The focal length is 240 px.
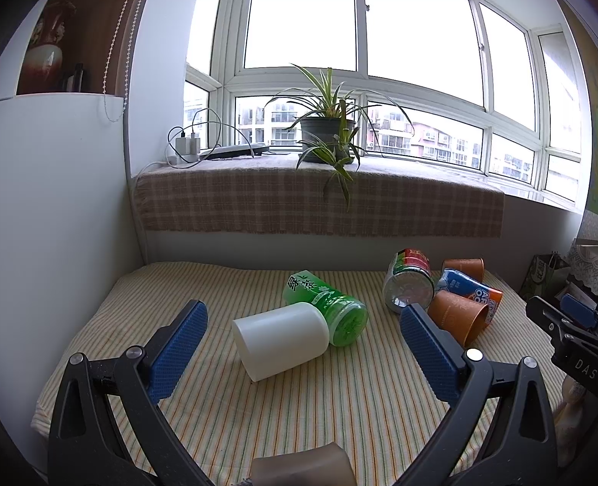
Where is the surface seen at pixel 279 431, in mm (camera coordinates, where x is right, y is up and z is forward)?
(-19, -180, 172)

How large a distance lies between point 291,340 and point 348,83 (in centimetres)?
116.0

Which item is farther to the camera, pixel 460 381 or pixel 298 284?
pixel 298 284

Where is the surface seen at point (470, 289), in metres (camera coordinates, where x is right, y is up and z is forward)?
(0.270, -0.075, 0.296)

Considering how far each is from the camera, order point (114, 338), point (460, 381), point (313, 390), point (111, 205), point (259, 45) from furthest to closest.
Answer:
point (259, 45), point (111, 205), point (114, 338), point (313, 390), point (460, 381)

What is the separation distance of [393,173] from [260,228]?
0.952ft

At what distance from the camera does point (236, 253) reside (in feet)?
1.587

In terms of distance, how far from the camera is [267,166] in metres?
0.429

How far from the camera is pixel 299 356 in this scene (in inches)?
8.86

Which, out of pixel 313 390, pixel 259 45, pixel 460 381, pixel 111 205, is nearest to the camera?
pixel 460 381

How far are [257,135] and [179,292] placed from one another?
0.986m

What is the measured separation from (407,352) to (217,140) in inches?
43.69

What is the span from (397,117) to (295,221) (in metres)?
1.009

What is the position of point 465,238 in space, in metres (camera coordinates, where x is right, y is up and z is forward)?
(0.406, 0.009, 0.471)

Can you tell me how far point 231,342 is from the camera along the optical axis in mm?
281

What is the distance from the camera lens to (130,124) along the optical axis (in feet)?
1.249

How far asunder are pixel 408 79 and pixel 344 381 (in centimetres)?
137.1

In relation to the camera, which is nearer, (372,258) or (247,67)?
(372,258)

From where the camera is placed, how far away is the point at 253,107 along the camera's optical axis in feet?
3.429

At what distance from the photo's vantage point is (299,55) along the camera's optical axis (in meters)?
0.896

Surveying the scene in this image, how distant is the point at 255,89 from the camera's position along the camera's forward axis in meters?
0.950

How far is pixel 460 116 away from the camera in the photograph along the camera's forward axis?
3.210 feet

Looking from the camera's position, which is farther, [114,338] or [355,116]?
[355,116]
